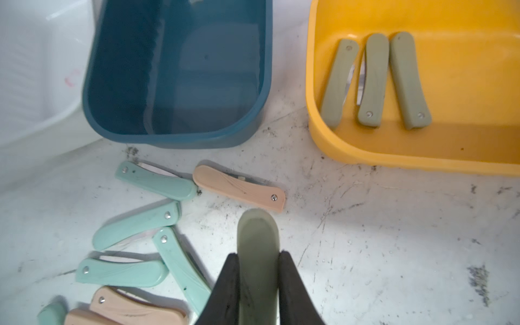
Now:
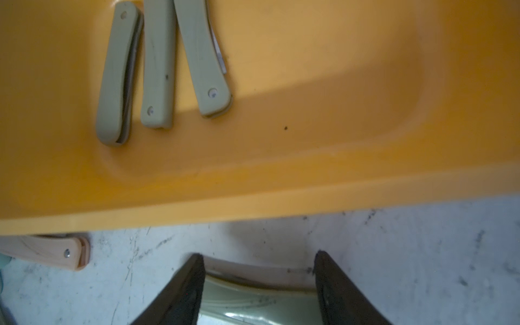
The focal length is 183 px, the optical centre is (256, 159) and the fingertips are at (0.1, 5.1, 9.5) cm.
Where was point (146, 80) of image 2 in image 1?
[366, 94]
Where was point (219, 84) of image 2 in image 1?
[425, 111]
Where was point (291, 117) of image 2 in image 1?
[466, 143]
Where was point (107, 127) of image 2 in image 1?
[329, 116]
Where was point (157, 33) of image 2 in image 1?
[378, 67]
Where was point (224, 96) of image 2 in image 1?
[428, 119]
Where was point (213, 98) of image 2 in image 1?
[419, 118]
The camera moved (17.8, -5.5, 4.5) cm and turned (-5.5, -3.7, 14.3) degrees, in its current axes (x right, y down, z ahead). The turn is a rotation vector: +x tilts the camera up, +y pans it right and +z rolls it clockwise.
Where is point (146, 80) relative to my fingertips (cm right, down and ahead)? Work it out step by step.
Same point in image 1: (366, 94)
Lens distortion: small
With the camera's turn undone = (366, 94) rotated by (5.5, 3.7, -14.3) degrees = (365, 41)
Parallax in x = 365 − 146 = 219 px
Pixels from centre = 365 − 256 = 109 px
Depth = (focal length × move right − pixels from centre × move ahead) / parallax = (183 × 17.8 − 109 × 4.5) / 219 = (3257.4 − 490.5) / 219 = 2766.9 / 219 = 12.6 cm
Right of the camera ≈ -7.6 cm
Down from the camera ≈ -5.1 cm
From the fingertips = (right, down, depth) − fingertips = (-7.6, -5.1, 12.6) − (0.1, 5.1, 9.5) = (-7.7, -10.2, 3.1) cm
Would closing now pinch that exact spot? no
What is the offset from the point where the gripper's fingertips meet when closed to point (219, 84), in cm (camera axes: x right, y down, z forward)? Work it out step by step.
Same point in image 1: (425, 111)
Lens distortion: small
With the camera's turn undone = (425, 111) rotated by (5.5, 3.7, -14.3) degrees = (435, 41)
Parallax in x = 435 − 219 = 216 px
Pixels from centre = 435 − 256 = 179 px
Depth = (focal length × move right − pixels from centre × move ahead) / parallax = (183 × 17.8 − 179 × 4.5) / 216 = (3257.4 − 805.5) / 216 = 2451.9 / 216 = 11.4 cm
Right of the camera ≈ -2.3 cm
Down from the camera ≈ -4.4 cm
From the fingertips = (right, down, depth) − fingertips = (-2.3, -4.4, 11.4) − (0.1, 5.1, 9.5) = (-2.4, -9.5, 1.9) cm
Would closing now pinch that exact spot? no
